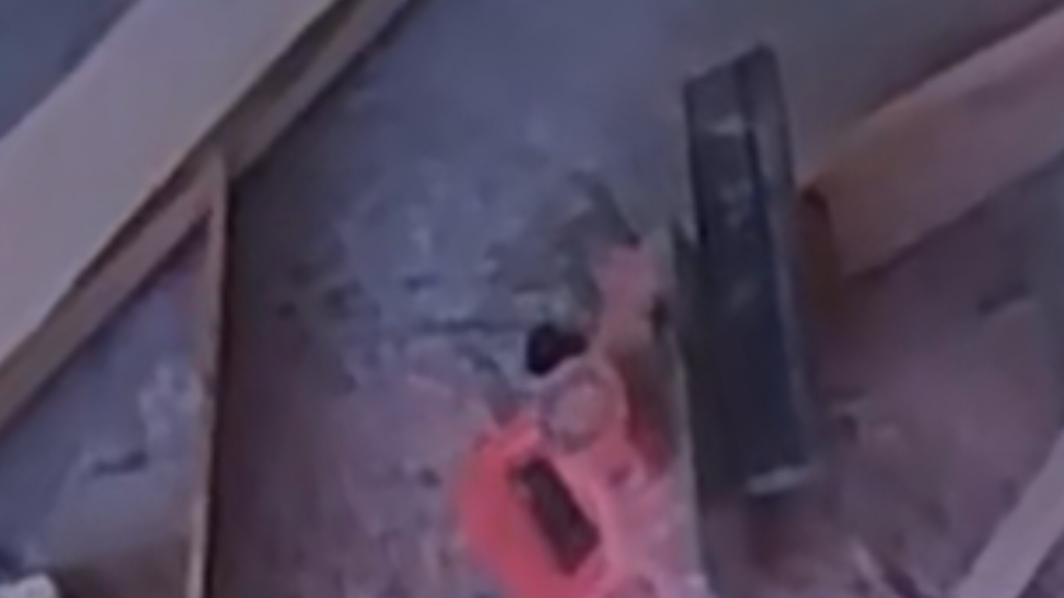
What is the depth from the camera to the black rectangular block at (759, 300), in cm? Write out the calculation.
Edges: (725, 60), (762, 497)
True size parallel to the image plane ≈ 25.4 cm
Apparent size = √((762 - 725)² + (497 - 60)²) = 439 px
Focal length ≈ 2760 px
Distance = focal length · true size / apparent size = 2760 · 25.4 / 439 = 159.7 cm
